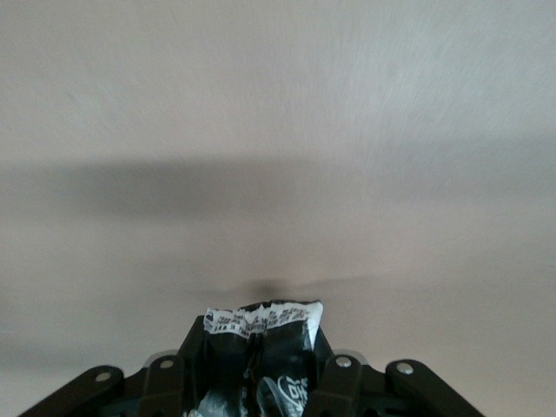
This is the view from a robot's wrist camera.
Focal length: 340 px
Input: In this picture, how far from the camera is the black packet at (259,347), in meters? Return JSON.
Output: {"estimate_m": 0.128}
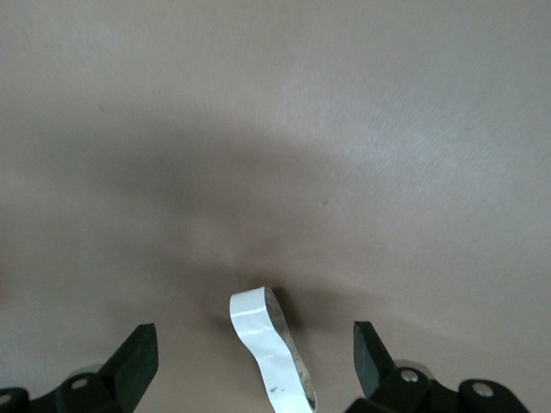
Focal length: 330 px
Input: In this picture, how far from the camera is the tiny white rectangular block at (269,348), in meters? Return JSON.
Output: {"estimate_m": 0.154}
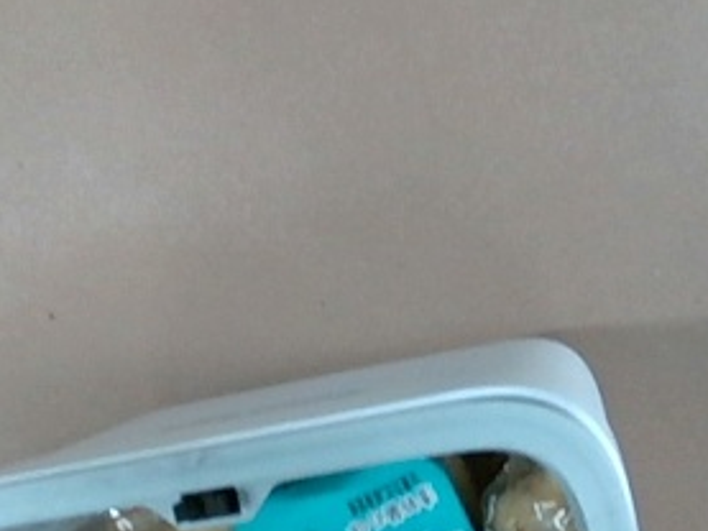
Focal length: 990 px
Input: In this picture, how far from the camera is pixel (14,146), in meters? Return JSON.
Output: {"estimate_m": 0.308}
